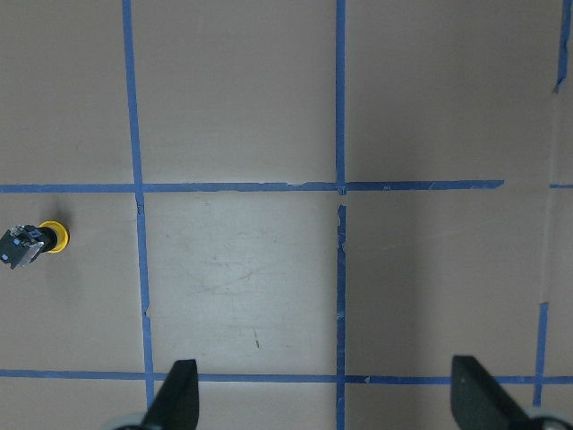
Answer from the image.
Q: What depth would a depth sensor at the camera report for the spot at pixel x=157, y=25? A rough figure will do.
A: It's about 0.45 m away.
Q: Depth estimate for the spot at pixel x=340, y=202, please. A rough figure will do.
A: 0.48 m from the camera.
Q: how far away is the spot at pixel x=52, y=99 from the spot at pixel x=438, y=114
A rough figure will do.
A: Roughly 0.43 m.
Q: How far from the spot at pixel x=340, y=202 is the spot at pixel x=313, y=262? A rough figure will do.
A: That's roughly 0.08 m.
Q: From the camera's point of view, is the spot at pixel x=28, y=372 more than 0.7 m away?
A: No
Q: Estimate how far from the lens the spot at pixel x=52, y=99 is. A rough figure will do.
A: Maybe 0.47 m.
